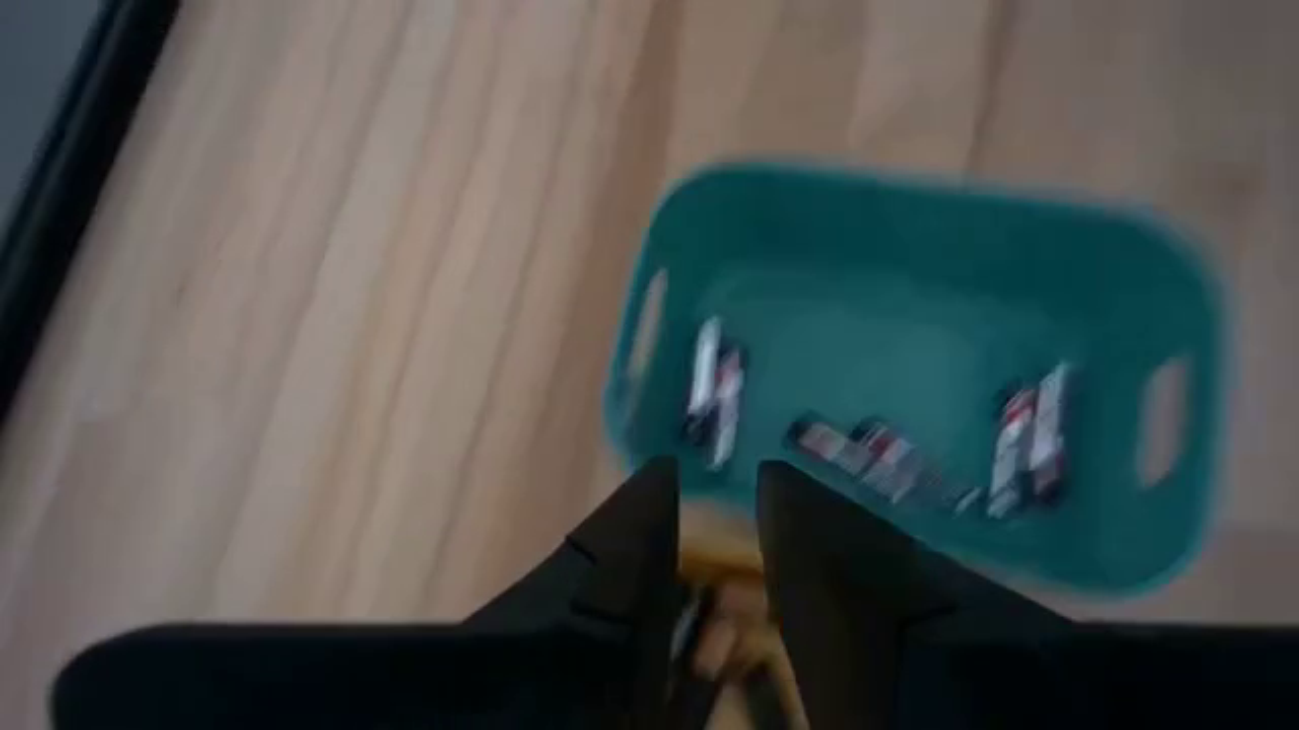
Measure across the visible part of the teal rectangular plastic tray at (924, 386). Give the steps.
Actual size ≈ 15.6 cm
Edge pixels: (630, 297), (1220, 428)
Apparent size = √((1220 - 630)² + (428 - 297)²) = 604 px
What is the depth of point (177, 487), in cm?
27.2
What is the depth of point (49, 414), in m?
0.290
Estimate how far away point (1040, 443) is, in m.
0.212
